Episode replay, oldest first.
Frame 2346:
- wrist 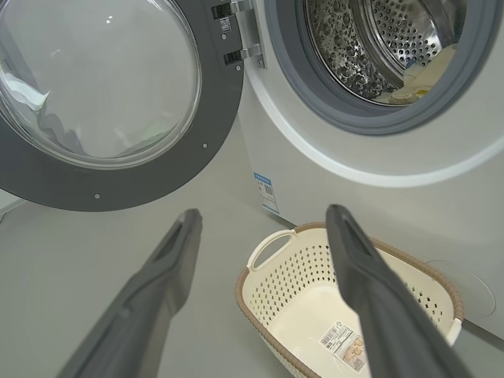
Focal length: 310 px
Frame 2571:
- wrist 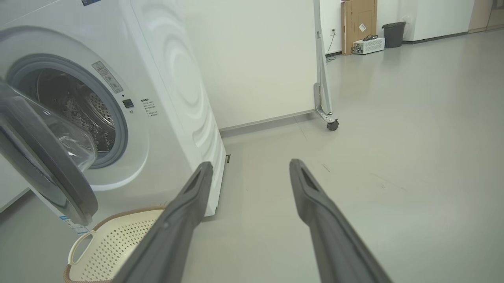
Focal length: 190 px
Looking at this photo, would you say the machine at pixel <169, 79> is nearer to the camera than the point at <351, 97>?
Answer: Yes.
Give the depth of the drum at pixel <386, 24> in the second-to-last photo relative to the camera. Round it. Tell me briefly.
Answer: Estimated at 22 inches.
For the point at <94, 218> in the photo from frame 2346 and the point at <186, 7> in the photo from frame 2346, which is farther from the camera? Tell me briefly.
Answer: Farther: the point at <94, 218> in the photo from frame 2346
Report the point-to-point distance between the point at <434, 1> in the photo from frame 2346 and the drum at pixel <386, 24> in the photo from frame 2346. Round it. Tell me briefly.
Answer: About 3 inches.
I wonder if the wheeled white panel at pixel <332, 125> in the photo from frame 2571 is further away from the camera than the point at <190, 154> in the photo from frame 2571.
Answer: Yes.
